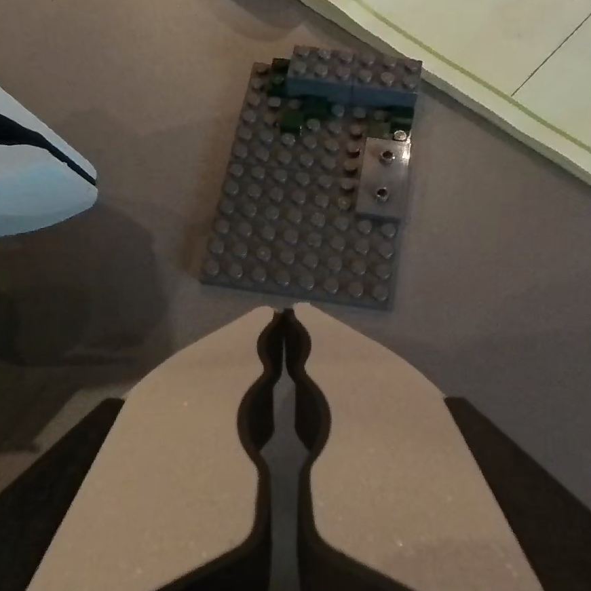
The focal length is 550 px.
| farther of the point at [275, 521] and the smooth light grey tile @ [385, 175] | the smooth light grey tile @ [385, 175] |
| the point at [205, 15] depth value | 9.5 inches |
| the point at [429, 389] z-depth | 3.8 inches |
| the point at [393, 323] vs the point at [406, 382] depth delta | 3.2 inches |
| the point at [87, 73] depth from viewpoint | 8.9 inches |
